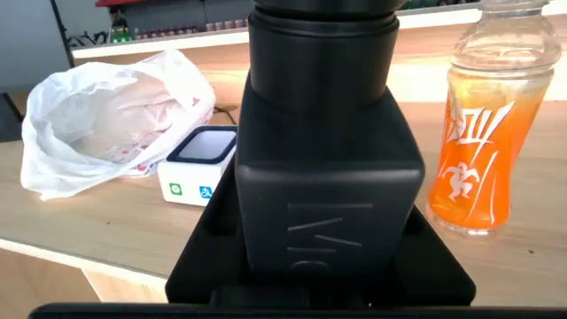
Q1. Looking at the picture, what's the actual width of the white shopping bag?
a) 58.1 centimetres b) 31.5 centimetres c) 198.4 centimetres d) 107.4 centimetres
A1. b) 31.5 centimetres

Q2. How far is the white shopping bag from where the picture was taken?
a) 64.6 centimetres b) 340.1 centimetres c) 112.4 centimetres d) 195.5 centimetres
A2. a) 64.6 centimetres

Q3. Work out how far the black bottle is from the camera's viewpoint.
a) 5.5 centimetres b) 11.1 centimetres
A3. a) 5.5 centimetres

